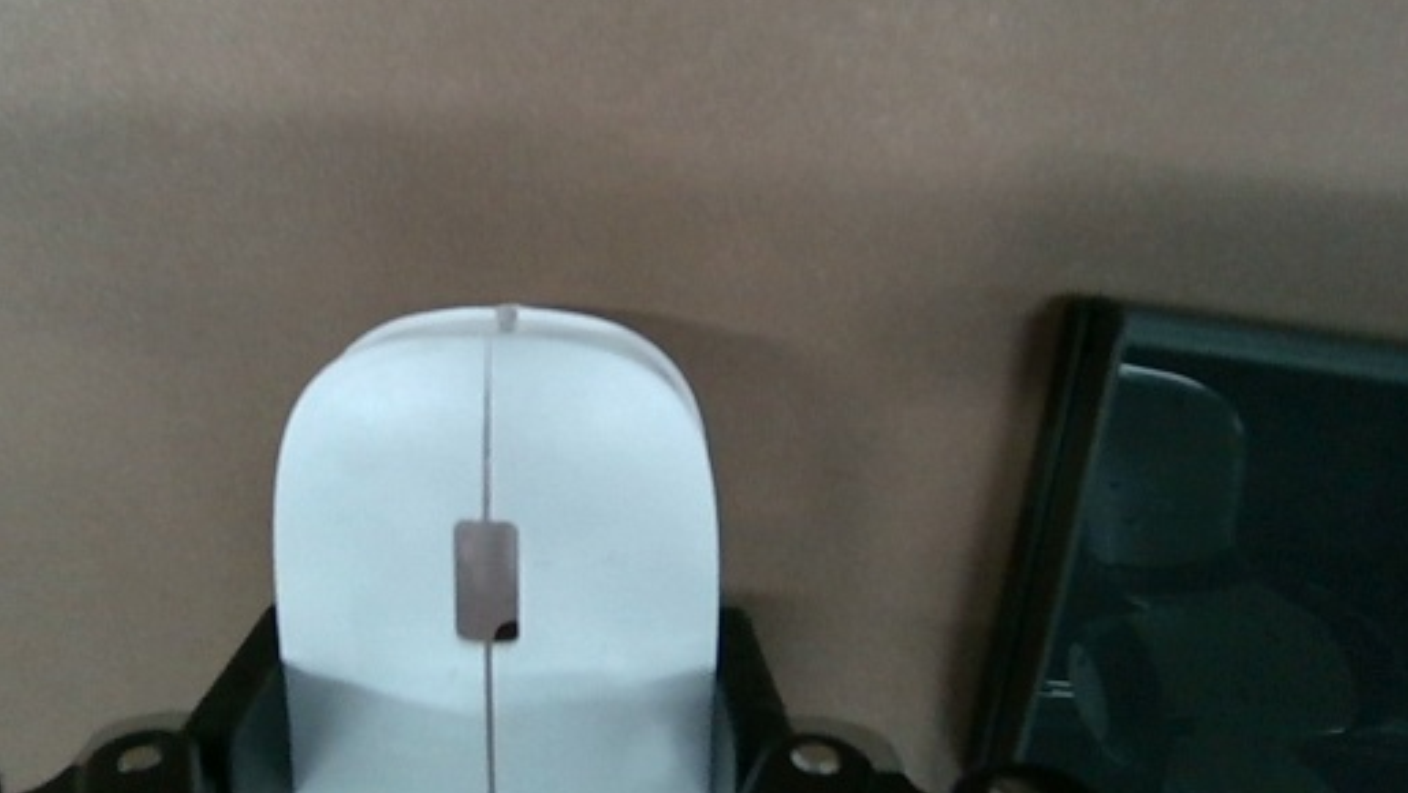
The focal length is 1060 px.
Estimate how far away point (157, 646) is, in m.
0.166
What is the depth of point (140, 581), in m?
0.164
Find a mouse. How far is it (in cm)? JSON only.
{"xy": [498, 545], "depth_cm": 12.8}
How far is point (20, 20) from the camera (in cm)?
14.9
